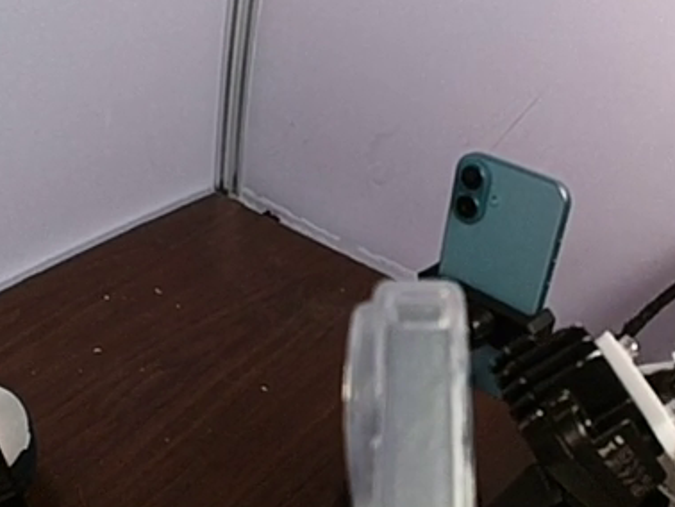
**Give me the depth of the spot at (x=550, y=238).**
30.6 cm

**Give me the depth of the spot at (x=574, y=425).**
11.5 cm

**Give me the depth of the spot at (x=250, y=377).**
55.7 cm

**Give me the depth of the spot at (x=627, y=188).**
58.5 cm

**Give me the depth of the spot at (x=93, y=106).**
67.3 cm

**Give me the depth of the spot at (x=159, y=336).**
58.9 cm

